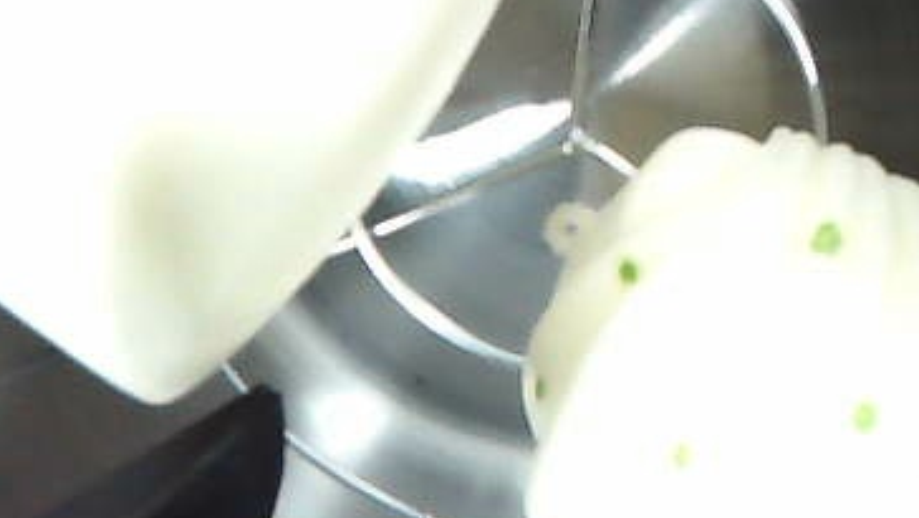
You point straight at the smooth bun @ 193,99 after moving 3.7 centimetres left and 4.1 centimetres up.
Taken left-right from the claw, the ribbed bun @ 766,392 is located 1.3 centimetres right.
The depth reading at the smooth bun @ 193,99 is 9.7 centimetres.
